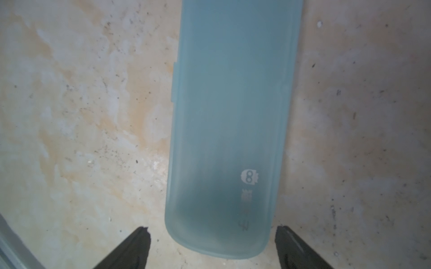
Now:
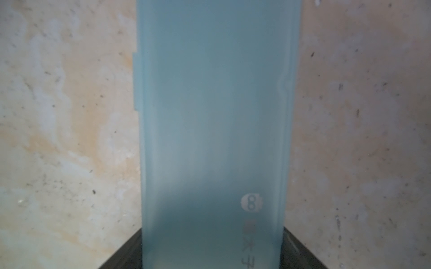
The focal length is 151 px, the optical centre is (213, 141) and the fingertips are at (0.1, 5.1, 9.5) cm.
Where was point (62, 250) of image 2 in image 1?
[110, 202]
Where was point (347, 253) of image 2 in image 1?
[342, 242]
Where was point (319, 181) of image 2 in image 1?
[316, 172]
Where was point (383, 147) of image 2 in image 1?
[379, 147]
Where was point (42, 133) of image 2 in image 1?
[109, 116]
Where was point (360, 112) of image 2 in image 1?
[357, 115]
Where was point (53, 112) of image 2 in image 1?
[117, 102]
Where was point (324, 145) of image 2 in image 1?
[322, 141]
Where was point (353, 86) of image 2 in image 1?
[350, 92]
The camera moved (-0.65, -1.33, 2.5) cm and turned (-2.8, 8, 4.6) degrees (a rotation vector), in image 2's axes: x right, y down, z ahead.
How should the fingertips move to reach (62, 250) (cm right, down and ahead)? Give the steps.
Match in image 1: (110, 202)
Lens distortion: small
Without the rotation = (110, 202) rotated by (2.8, -8, -4.6) degrees = (84, 209)
Disparity in y = 209 − 250 = -41 px
Pixels from centre = 209 − 141 = 68 px
Depth = (focal length × move down − pixels from centre × move ahead) ÷ disparity = (151 × (-1.33) − 68 × 2.5) ÷ (-41) = (-200.83 − 170) ÷ (-41) = -370.83 ÷ (-41) = 9.0 cm
Right of the camera ≈ -9.0 cm
Down from the camera ≈ 6.1 cm
Offset = (right, down, depth) − fingertips = (-9.0, 6.1, 9.0) − (0.1, 5.1, 9.5) = (-9.1, 1.0, -0.5) cm
Would the fingertips close on that exact spot? no
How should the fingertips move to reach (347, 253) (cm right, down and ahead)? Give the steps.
Match in image 1: (342, 242)
Lens distortion: small
Without the rotation = (342, 242) rotated by (2.8, -8, -4.6) degrees = (313, 214)
Disparity in y = 214 − 253 = -39 px
Pixels from centre = 214 − 141 = 73 px
Depth = (focal length × move down − pixels from centre × move ahead) ÷ disparity = (151 × (-1.33) − 73 × 2.5) ÷ (-39) = (-200.83 − 182.5) ÷ (-39) = -383.33 ÷ (-39) = 9.8 cm
Right of the camera ≈ 8.8 cm
Down from the camera ≈ 6.8 cm
Offset = (right, down, depth) − fingertips = (8.8, 6.8, 9.8) − (0.1, 5.1, 9.5) = (8.7, 1.7, 0.3) cm
Would the fingertips close on that exact spot? no
